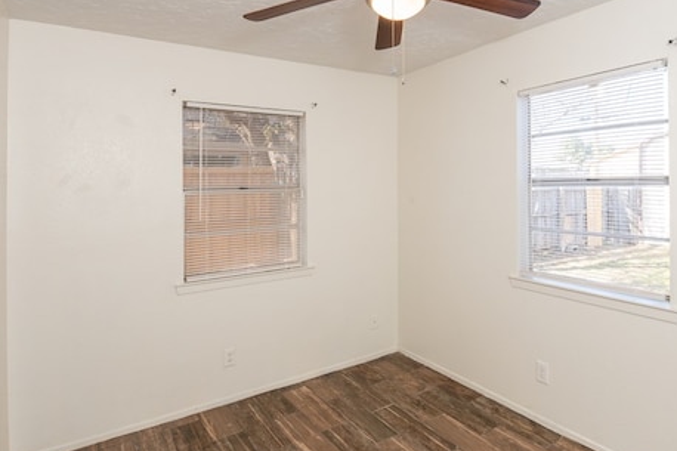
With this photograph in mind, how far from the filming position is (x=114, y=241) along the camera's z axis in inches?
117

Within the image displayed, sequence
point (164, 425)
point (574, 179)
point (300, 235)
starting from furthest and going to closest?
point (300, 235) → point (164, 425) → point (574, 179)

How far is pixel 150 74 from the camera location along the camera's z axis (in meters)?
3.05

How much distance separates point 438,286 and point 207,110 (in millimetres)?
2188

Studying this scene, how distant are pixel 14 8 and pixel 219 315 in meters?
2.09

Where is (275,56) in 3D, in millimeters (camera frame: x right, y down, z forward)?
(-441, -1229, 3409)

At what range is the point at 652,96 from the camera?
2.17 m

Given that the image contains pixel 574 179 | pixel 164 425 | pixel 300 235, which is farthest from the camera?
pixel 300 235

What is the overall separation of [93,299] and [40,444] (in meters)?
0.87

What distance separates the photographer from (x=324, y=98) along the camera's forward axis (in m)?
3.68

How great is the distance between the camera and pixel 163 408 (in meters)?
3.13

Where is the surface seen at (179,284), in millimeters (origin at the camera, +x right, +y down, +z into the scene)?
(-1053, 404, 3164)

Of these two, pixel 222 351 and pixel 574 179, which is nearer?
pixel 574 179

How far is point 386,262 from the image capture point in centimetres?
405

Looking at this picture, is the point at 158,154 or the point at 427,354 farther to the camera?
the point at 427,354

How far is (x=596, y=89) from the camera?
8.03 ft

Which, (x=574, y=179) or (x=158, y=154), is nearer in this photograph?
(x=574, y=179)

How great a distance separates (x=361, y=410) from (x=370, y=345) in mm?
930

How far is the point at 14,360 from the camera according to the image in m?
2.74

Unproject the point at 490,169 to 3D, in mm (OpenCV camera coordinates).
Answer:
(1082, -397, 3096)

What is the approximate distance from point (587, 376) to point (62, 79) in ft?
11.5

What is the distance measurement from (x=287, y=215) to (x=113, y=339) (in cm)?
145

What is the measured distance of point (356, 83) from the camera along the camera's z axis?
382cm
